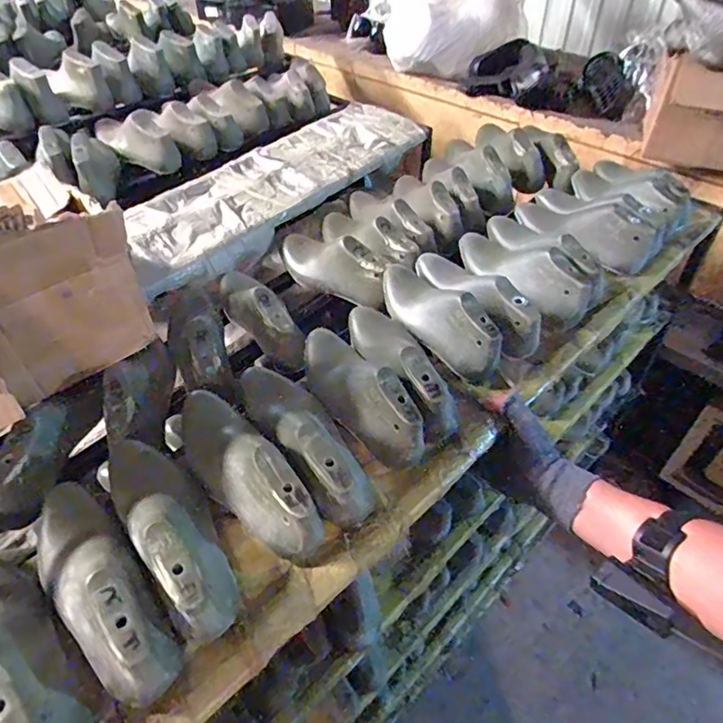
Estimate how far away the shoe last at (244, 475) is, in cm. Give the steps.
Edge pixels: (183, 407), (324, 544)
Real span ≈ 20.3 cm
Span in pixels = √((324 − 183)² + (544 − 407)²) = 197 px
Focal length ≈ 530 px
Depth = focal length × real span / span in pixels = 530 × 20.3 / 197 = 54.6 cm
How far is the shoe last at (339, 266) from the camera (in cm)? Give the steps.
Edge pixels: (281, 248), (382, 282)
Real span ≈ 18.3 cm
Span in pixels = √((382 − 281)² + (282 − 248)²) = 107 px
Depth = focal length × real span / span in pixels = 530 × 18.3 / 107 = 90.6 cm
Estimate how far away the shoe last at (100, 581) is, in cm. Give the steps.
Edge pixels: (46, 497), (161, 695)
Real span ≈ 20.1 cm
Span in pixels = √((161 − 46)² + (695 − 497)²) = 229 px
Depth = focal length × real span / span in pixels = 530 × 20.1 / 229 = 46.5 cm
